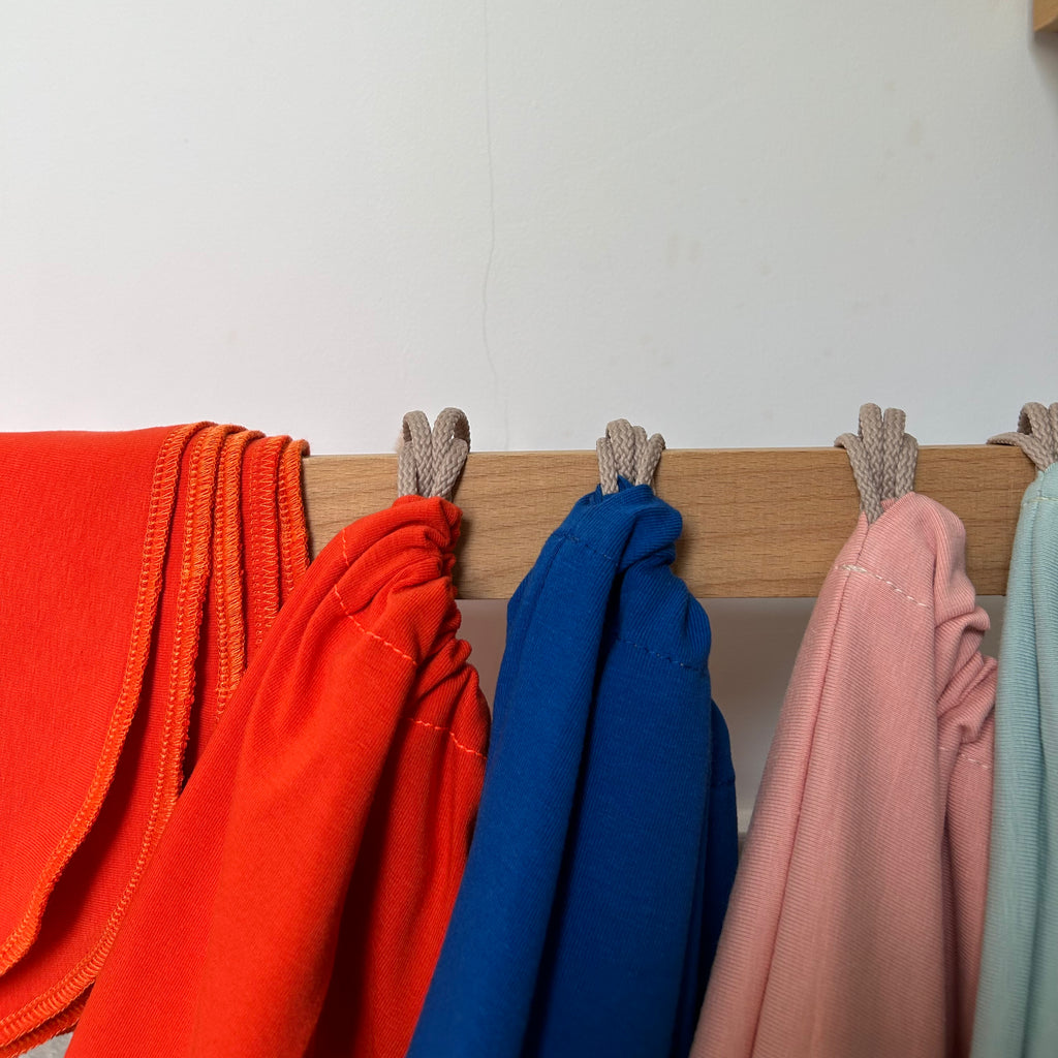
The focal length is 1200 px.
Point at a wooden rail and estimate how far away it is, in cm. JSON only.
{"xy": [716, 508], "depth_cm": 54.8}
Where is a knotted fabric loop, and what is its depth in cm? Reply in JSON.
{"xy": [880, 457], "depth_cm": 54.2}
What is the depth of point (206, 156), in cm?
69.4
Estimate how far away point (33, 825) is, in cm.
52.3
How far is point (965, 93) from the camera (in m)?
0.69
